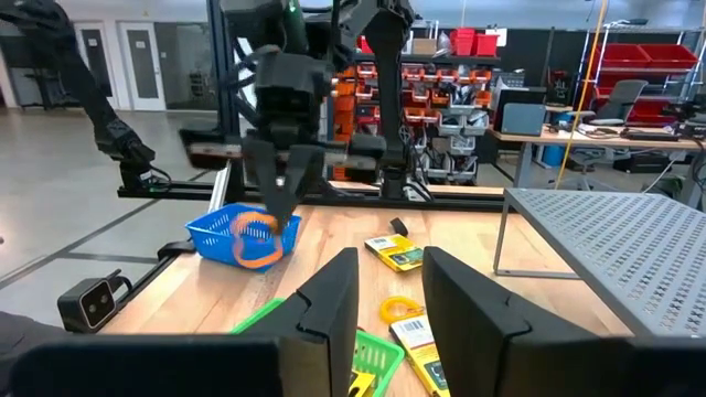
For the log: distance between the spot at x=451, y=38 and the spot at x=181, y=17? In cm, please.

400.6 cm

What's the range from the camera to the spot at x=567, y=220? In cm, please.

40.8 cm

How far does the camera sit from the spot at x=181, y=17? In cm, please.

462.3 cm

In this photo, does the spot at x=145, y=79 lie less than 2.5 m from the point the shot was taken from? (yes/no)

No

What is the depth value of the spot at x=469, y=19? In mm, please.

4608 mm

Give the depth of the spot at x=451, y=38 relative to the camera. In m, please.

2.220 m

